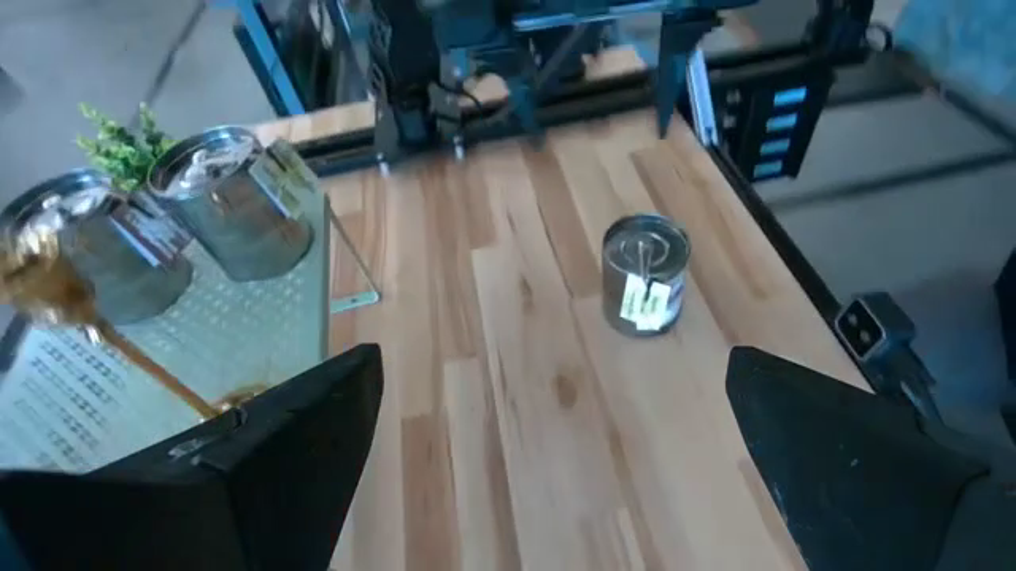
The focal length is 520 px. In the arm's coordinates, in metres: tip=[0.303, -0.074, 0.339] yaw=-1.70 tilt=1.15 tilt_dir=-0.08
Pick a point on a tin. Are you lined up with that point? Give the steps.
Tin: at (646, 246)
Spot straight below the gripper: below the image
Error right in the image ≈ 0.083 m
Error up in the image ≈ 0.285 m
Image right, in the arm's axes = (cos(yaw), sin(yaw)) = (cos(-1.70), sin(-1.70)) = (-0.129, -0.992)
Image up, in the arm's axes = (-sin(yaw), cos(yaw)) = (0.992, -0.129)
Move = error right × image right + error up × image up = 0.083 × (-0.129, -0.992) + 0.285 × (0.992, -0.129) = (0.272, -0.119) m
Goal = tip + move = (0.303, -0.074) + (0.272, -0.119) = (0.575, -0.193) m
Distance to move = √(0.272² + (-0.119)²) = 0.297 m
Lined up (within 0.02 m)? 0.297 ≥ 0.02, so no
